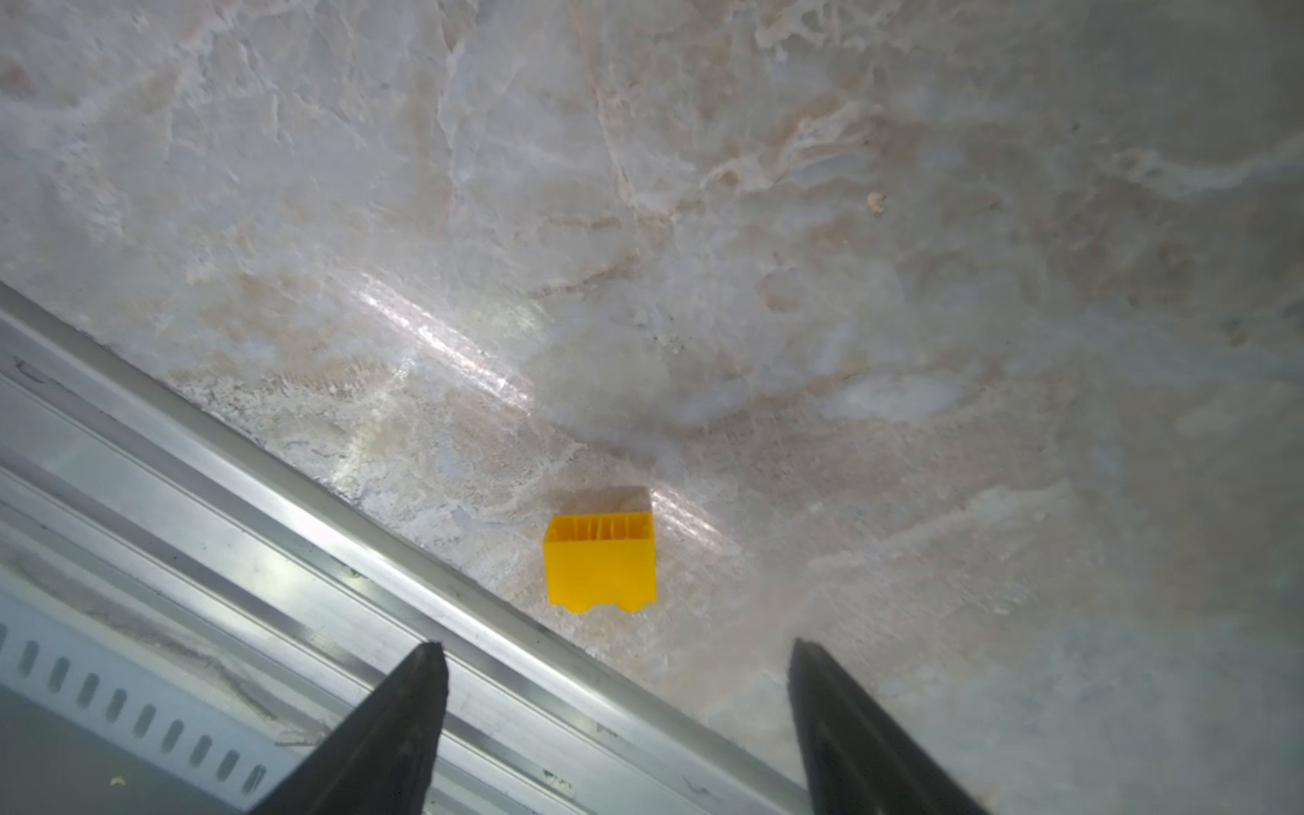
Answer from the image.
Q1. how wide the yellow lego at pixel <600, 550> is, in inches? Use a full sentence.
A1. From the image, the width of the yellow lego at pixel <600, 550> is estimated at 1.2 in.

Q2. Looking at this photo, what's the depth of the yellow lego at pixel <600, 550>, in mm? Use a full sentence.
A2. The yellow lego at pixel <600, 550> is at a depth of 128 mm.

